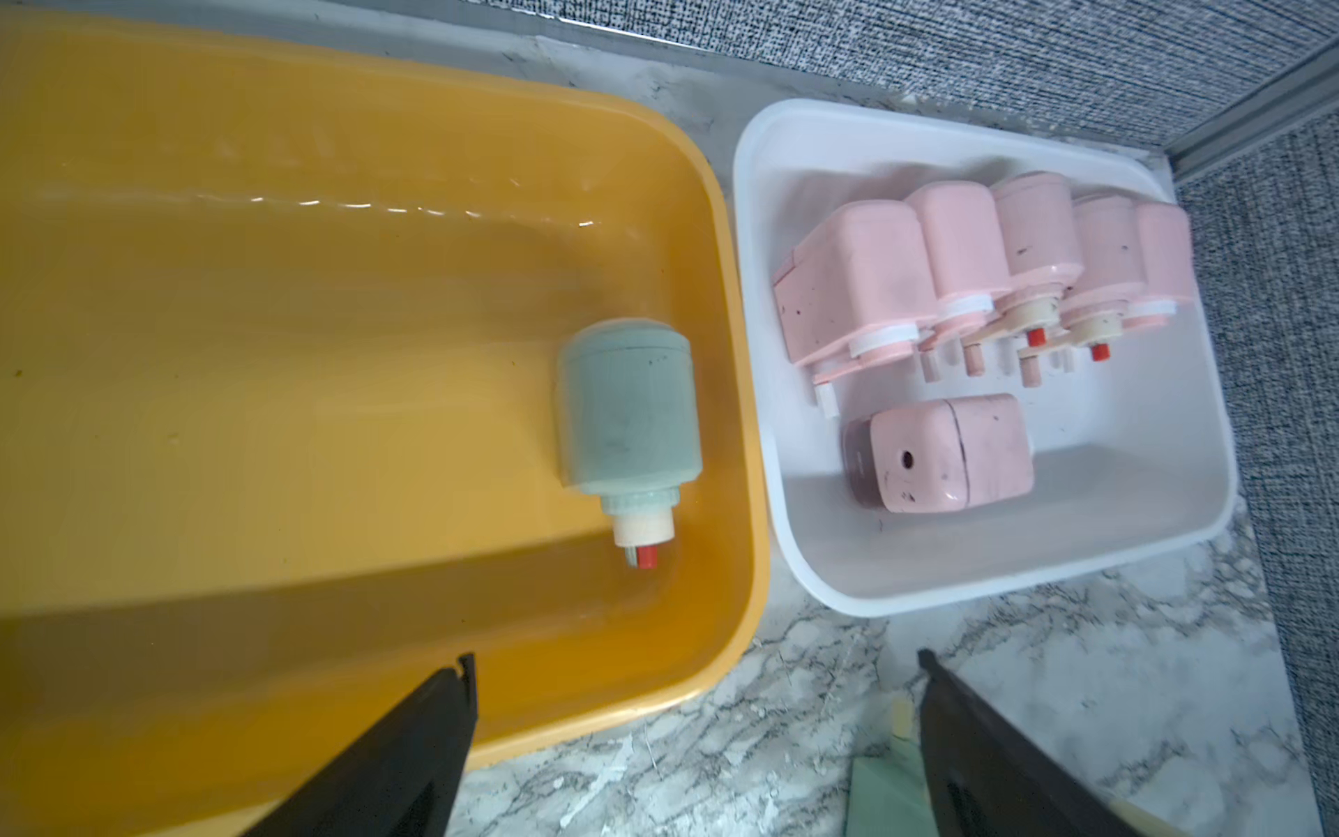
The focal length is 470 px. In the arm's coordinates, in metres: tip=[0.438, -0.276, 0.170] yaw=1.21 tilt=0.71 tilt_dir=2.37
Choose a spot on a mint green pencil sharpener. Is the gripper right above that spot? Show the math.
Mint green pencil sharpener: pixel (625, 413)
Where the gripper would land: (586, 583)
Offset right in the picture ≈ 0.002 m
Offset up in the picture ≈ 0.068 m
Picture right, in the arm's axes = (cos(yaw), sin(yaw)) = (cos(1.21), sin(1.21)) = (0.353, 0.936)
Picture up, in the arm's axes = (-sin(yaw), cos(yaw)) = (-0.936, 0.353)
Move = offset right * picture right + offset up * picture up = 0.002 * (0.353, 0.936) + 0.068 * (-0.936, 0.353) = (-0.063, 0.026) m
Goal = tip + move = (0.438, -0.276) + (-0.063, 0.026) = (0.375, -0.250) m
Length of the move = sqrt((-0.063)^2 + 0.026^2) = 0.068 m
Lined up (within 0.02 m)? 0.068 >= 0.02, so no
